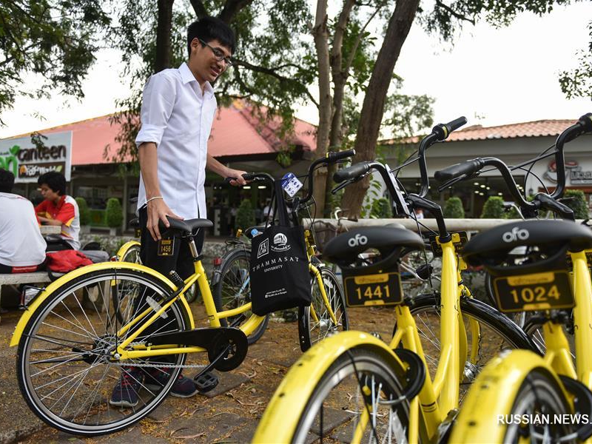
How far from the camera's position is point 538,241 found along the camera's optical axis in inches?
45.5

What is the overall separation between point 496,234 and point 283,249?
4.24ft

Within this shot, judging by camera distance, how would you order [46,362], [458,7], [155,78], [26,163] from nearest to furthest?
[46,362]
[155,78]
[458,7]
[26,163]

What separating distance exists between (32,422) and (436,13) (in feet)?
24.4

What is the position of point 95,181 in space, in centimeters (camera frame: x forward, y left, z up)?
(2100, 871, 175)

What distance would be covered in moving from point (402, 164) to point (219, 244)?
4610 mm

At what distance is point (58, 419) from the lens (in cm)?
198

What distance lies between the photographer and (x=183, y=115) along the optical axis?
2.50m

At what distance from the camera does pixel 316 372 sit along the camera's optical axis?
1001 millimetres

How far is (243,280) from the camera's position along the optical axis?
362 centimetres

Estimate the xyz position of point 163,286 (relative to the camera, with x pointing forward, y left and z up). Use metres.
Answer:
(2.20, 0.60, -0.29)

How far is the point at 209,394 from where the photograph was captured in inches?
102

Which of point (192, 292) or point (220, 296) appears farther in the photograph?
point (220, 296)

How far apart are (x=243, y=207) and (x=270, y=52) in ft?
25.0

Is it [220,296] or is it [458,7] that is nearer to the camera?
[220,296]

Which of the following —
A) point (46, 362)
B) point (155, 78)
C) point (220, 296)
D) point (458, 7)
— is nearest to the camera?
point (46, 362)

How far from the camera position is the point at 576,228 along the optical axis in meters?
1.17

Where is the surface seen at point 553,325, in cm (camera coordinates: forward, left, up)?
(128, -68, -27)

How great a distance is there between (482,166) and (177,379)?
1768 mm

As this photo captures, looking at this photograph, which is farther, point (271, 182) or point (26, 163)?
point (26, 163)

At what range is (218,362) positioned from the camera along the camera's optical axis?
2361 mm

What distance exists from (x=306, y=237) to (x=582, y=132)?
1.54 metres

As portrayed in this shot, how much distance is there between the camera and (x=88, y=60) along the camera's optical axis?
867cm
